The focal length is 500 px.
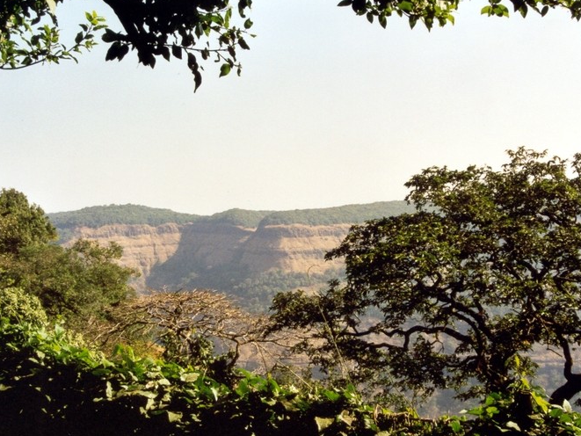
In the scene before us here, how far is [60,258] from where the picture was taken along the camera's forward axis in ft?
89.5

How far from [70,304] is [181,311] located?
17.7 m

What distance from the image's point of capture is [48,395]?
192 inches

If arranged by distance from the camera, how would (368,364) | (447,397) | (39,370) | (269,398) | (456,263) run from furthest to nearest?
(447,397) > (368,364) > (456,263) > (39,370) > (269,398)

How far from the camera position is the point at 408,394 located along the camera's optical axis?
60.2ft

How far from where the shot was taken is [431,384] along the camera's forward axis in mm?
13678

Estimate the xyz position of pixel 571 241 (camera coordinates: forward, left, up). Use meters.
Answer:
(11.04, -6.30, -0.52)

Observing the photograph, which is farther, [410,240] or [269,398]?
[410,240]

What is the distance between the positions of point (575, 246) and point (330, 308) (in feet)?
19.8

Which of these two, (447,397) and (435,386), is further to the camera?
(447,397)

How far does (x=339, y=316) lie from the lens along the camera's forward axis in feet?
43.2

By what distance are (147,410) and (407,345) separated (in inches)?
388

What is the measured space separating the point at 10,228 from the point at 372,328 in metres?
25.1

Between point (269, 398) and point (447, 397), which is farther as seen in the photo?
point (447, 397)

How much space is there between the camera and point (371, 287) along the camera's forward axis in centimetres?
1176

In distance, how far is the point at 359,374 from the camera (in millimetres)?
13289

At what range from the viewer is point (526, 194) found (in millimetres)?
12446

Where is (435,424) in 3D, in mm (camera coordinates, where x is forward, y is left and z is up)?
(3109, -903, -1282)

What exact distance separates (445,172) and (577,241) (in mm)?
3768

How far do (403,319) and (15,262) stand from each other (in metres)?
21.5

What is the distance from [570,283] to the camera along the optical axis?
37.3ft

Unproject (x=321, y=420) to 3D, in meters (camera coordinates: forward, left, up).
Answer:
(3.18, -0.20, -1.28)

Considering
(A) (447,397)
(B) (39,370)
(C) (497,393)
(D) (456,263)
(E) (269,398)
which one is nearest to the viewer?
(C) (497,393)
